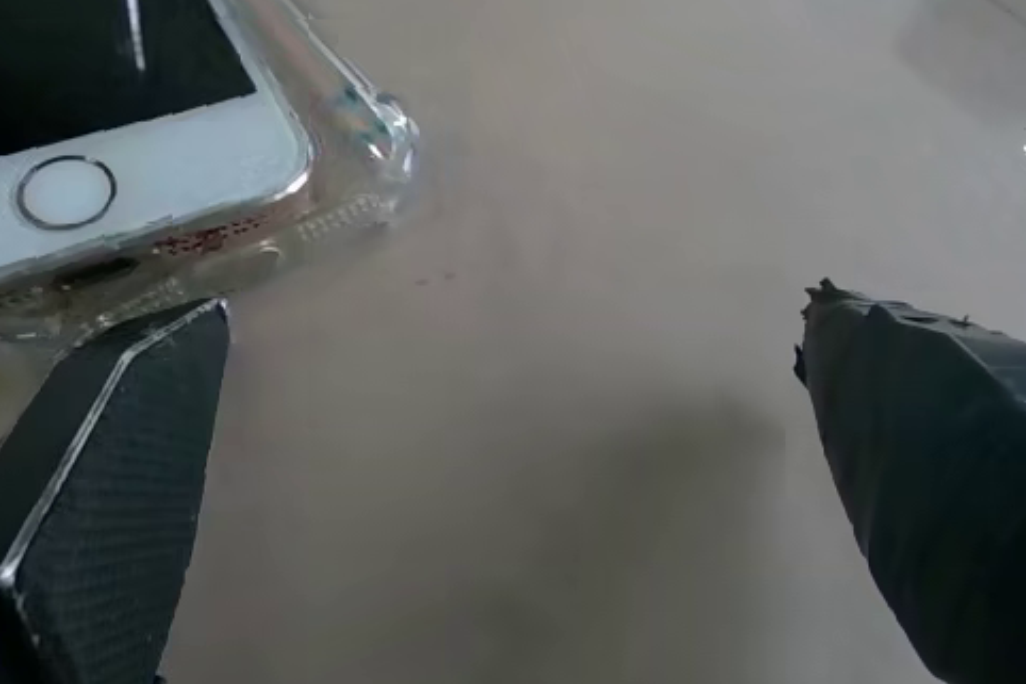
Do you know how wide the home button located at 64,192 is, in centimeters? Something like 1.2 cm.
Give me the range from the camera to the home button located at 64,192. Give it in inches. That's 4.0 in.
